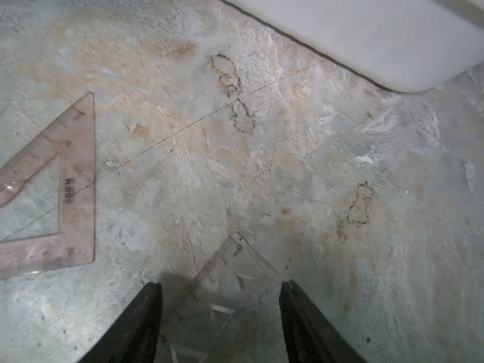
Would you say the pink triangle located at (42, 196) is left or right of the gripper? left
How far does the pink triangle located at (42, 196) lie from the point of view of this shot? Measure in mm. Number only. 100
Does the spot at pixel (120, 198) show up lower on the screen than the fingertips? no
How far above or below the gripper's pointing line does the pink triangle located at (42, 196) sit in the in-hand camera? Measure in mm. up by 34
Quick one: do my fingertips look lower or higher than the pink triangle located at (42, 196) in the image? lower
